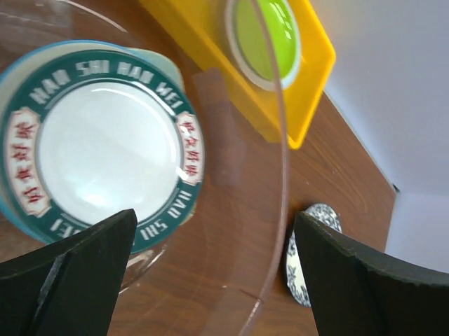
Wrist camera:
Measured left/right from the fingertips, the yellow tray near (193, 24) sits 32 millimetres to the left.
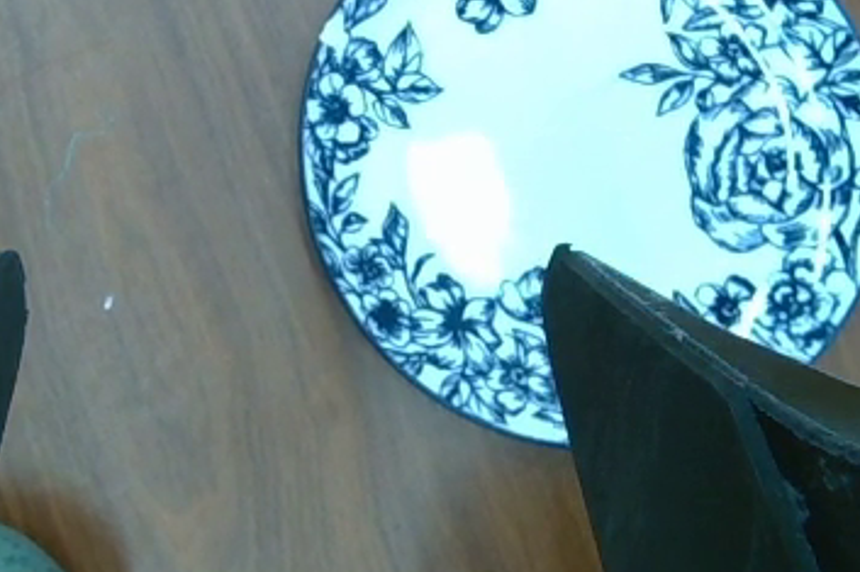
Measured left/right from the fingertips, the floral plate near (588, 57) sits 116 millimetres to the right.
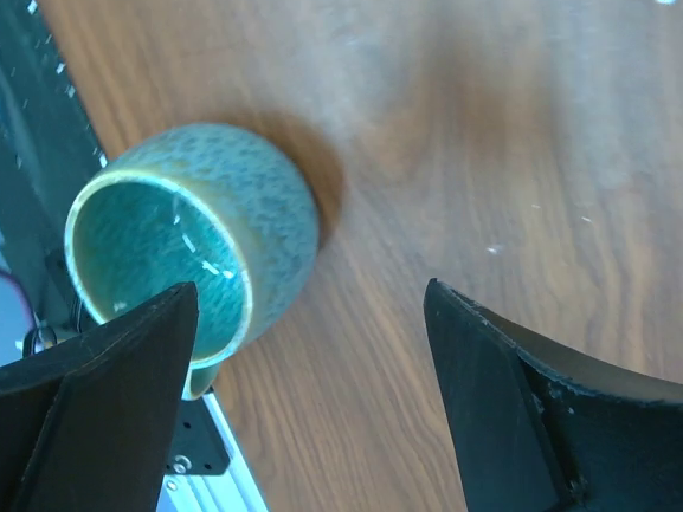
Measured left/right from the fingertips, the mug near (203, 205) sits 39 millimetres to the left.
